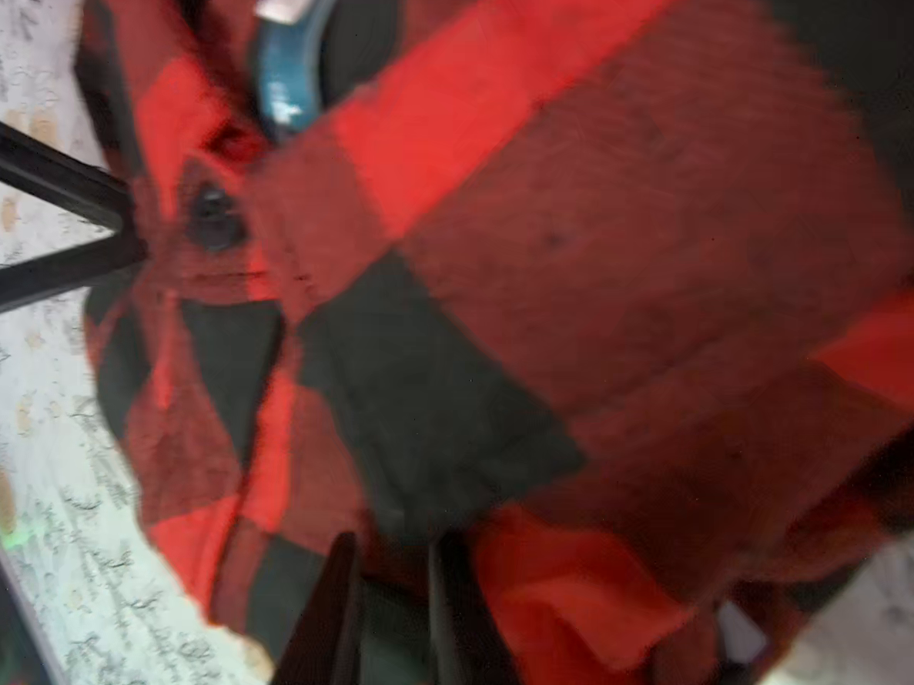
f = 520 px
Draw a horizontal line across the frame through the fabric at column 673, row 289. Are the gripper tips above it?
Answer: No.
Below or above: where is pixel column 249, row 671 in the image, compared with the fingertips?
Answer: Below.
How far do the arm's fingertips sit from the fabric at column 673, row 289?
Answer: Roughly 67 mm.
